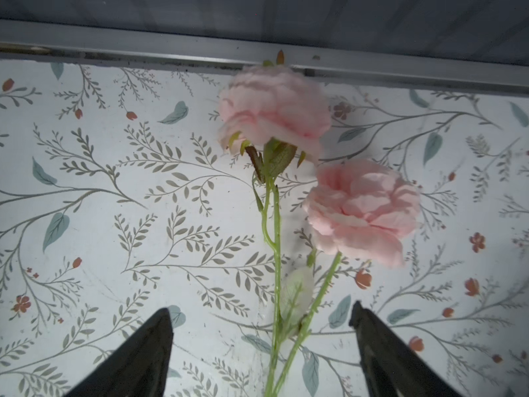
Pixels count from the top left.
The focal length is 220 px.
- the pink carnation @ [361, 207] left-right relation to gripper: right
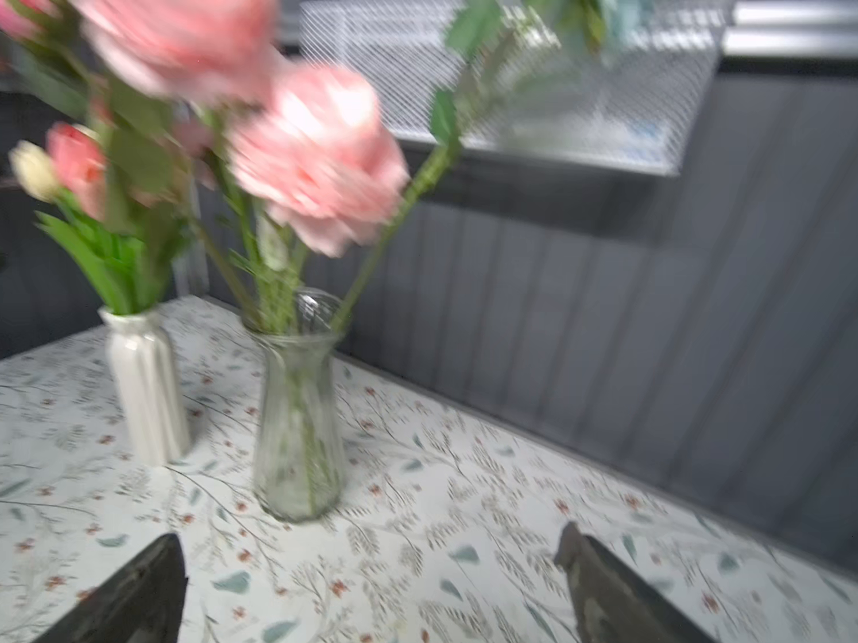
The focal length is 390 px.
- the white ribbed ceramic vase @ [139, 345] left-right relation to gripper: left
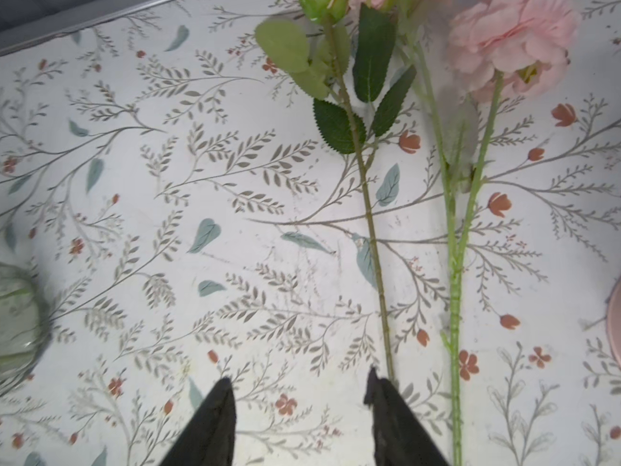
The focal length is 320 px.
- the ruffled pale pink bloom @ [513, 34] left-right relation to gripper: right
